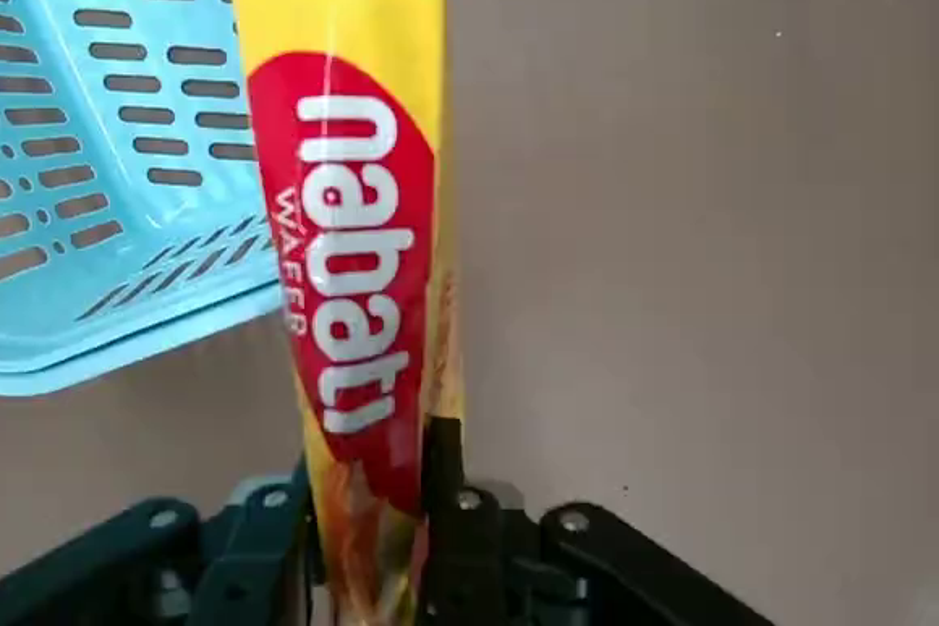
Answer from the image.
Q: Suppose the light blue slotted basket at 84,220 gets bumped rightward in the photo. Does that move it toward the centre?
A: yes
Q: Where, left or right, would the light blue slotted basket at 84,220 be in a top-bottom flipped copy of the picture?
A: left
